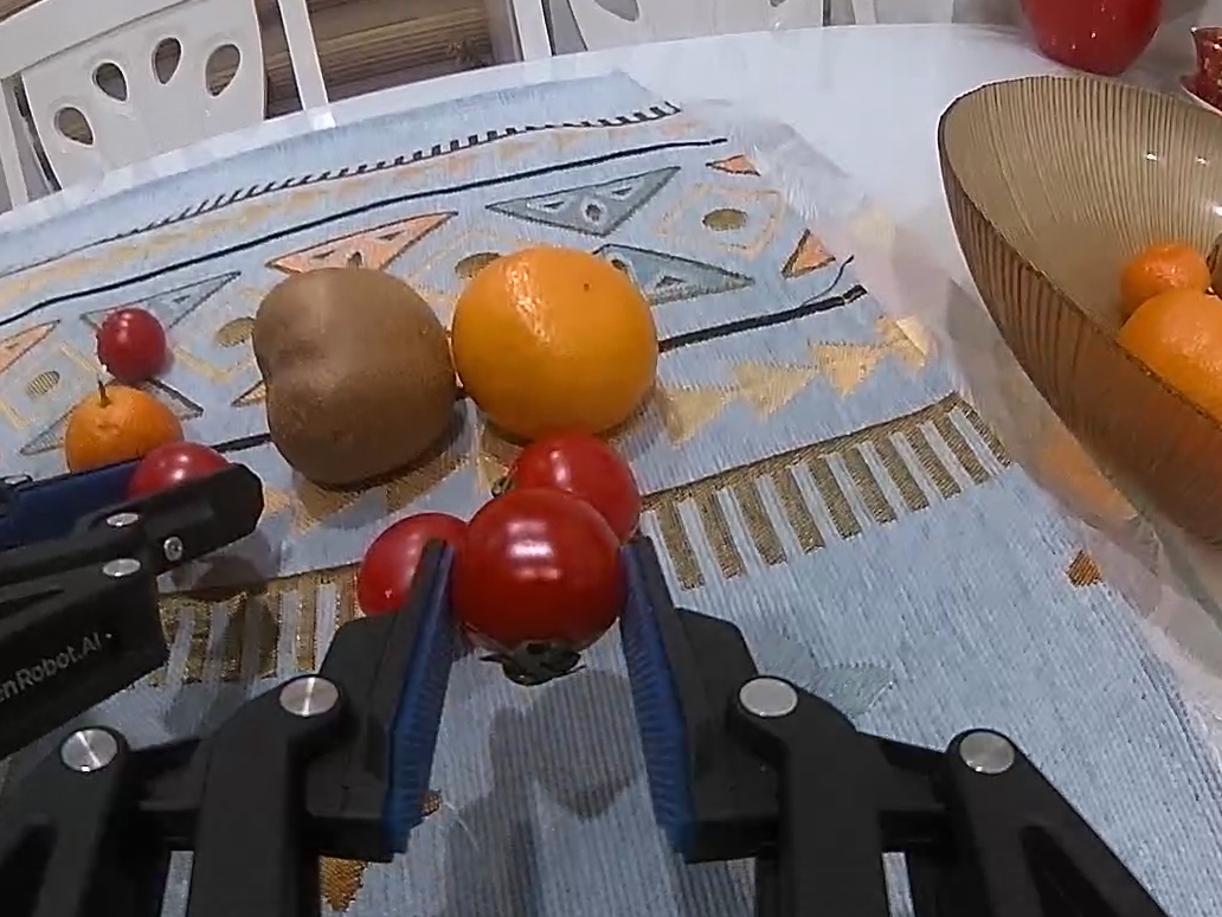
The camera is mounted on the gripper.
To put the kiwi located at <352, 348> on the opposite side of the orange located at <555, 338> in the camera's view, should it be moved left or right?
right
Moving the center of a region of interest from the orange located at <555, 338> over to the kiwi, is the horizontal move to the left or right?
left
